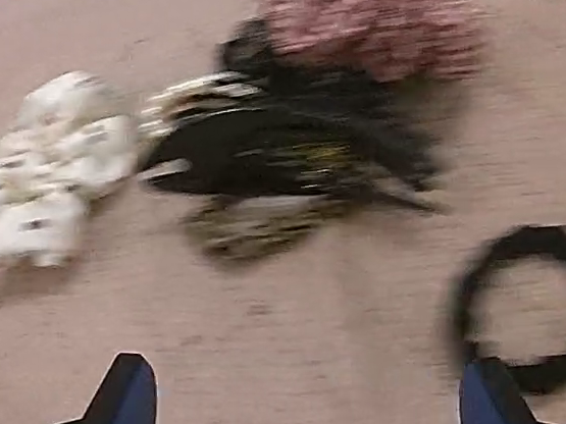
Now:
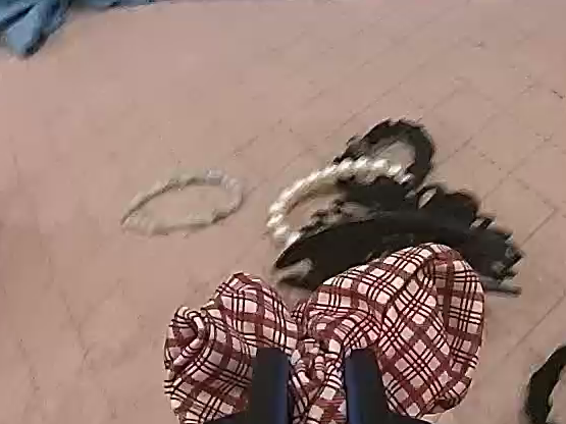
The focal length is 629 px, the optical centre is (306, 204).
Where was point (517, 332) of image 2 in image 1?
[436, 228]
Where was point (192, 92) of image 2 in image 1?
[86, 2]
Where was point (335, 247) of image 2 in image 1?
[216, 140]
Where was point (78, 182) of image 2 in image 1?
out of view
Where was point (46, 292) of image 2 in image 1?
out of view
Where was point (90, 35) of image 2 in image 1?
out of view
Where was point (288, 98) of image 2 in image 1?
out of view
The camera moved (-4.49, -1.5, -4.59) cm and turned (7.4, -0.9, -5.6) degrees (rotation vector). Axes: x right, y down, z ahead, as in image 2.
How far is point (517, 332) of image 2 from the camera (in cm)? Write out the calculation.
In image 1: (436, 228)
Lens distortion: too large to triangulate
Estimated depth ≈ 25.6 cm
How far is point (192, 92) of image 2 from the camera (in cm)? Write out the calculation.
In image 1: (86, 2)
Lens distortion: too large to triangulate
Estimated depth ≈ 44.0 cm
